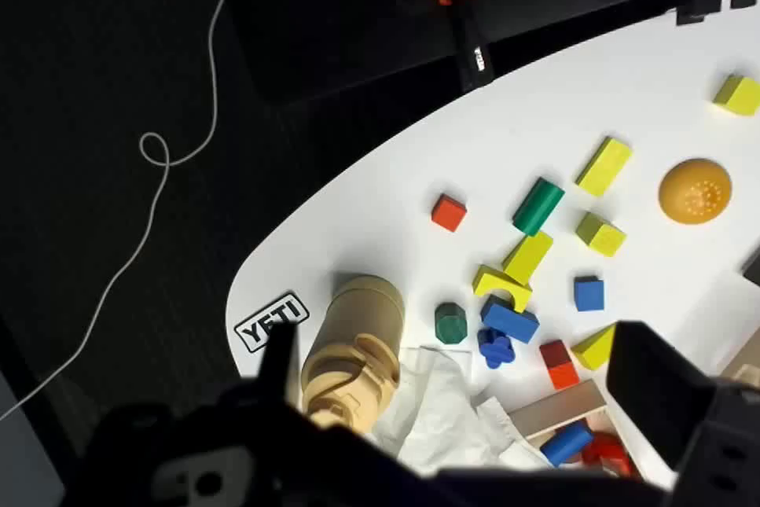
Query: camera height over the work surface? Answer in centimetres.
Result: 65.5 cm
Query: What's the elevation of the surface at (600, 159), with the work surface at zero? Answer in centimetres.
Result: 1.7 cm
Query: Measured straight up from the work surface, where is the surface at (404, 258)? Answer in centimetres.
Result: 0.0 cm
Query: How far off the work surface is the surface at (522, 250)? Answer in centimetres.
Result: 1.9 cm
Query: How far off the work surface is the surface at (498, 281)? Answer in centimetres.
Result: 3.1 cm
